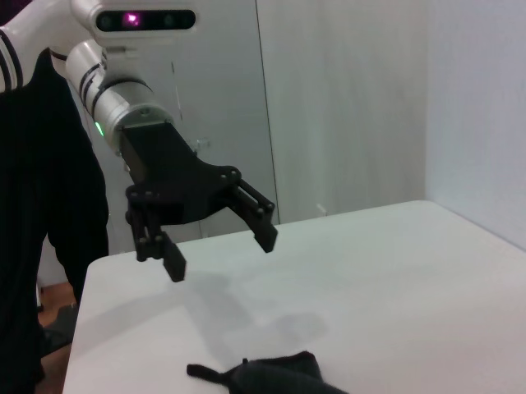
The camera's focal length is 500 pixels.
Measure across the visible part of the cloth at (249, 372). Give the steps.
Actual size ≈ 13.0 cm
Endpoints: (187, 372), (320, 372)
Size in pixels = 320 - 187 = 133 px
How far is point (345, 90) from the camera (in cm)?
142.7
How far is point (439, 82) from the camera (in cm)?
80.1
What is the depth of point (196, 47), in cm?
194.1
